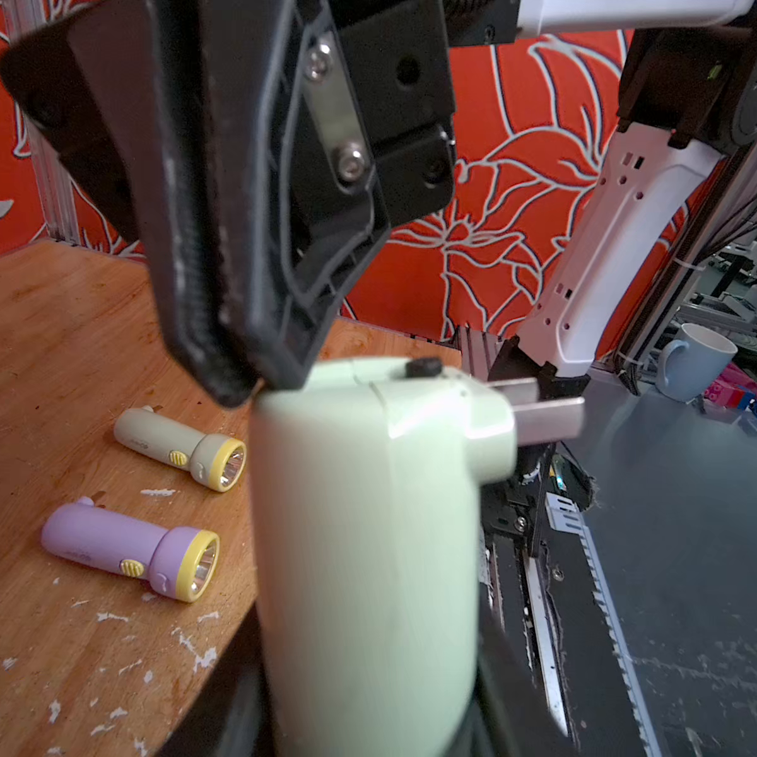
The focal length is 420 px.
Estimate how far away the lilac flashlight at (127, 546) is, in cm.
30.2
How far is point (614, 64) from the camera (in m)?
0.562
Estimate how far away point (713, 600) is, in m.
0.413
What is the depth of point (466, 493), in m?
0.063
